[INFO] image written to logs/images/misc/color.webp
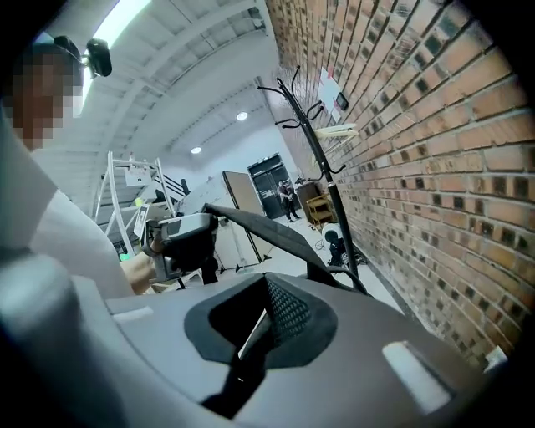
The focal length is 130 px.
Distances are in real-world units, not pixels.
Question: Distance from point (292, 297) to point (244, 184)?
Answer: 2.6 m.

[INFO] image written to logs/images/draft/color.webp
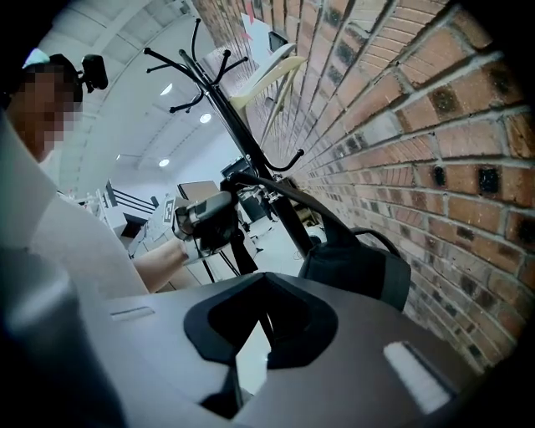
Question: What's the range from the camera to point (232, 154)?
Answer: 5.2 m.

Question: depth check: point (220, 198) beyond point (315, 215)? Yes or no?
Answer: No.

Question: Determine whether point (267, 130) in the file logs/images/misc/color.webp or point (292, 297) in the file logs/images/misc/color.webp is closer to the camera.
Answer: Point (292, 297) in the file logs/images/misc/color.webp.

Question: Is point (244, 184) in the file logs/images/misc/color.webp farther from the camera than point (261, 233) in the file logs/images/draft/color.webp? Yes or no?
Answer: No.

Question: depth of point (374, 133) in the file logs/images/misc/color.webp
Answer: 0.4 m.

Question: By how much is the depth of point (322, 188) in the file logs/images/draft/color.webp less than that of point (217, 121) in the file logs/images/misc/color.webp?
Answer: 4.0 m.

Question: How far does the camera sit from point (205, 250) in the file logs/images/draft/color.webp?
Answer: 0.2 m.

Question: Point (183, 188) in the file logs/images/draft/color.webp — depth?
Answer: 1.7 m.

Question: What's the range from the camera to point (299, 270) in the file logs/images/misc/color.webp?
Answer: 1.6 m.

